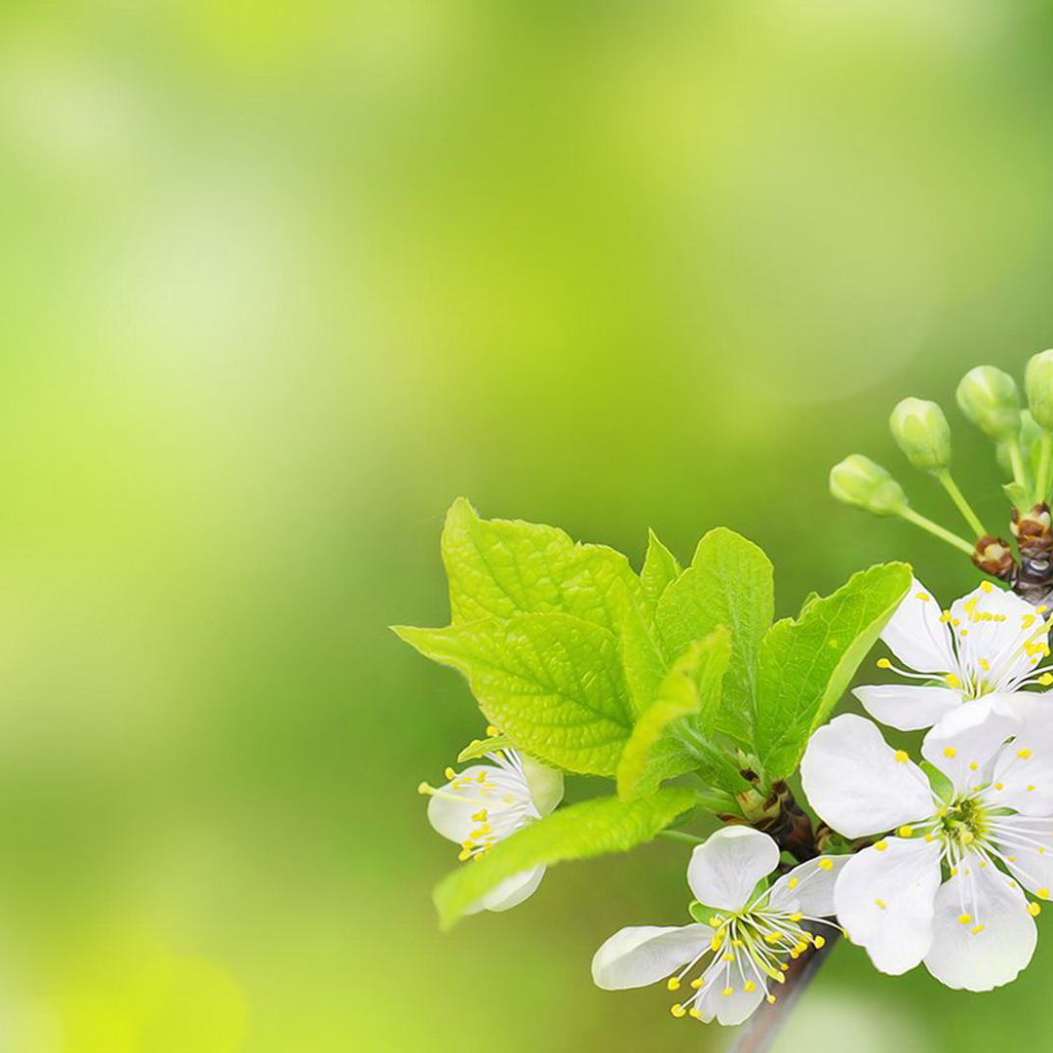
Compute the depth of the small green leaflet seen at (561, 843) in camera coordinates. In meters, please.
0.106 meters

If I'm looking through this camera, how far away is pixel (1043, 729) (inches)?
4.6 inches

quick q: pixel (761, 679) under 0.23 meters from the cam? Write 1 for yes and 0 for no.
1

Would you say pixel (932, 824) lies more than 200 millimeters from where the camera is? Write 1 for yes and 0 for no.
0

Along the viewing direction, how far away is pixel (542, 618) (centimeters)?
11.6 centimeters

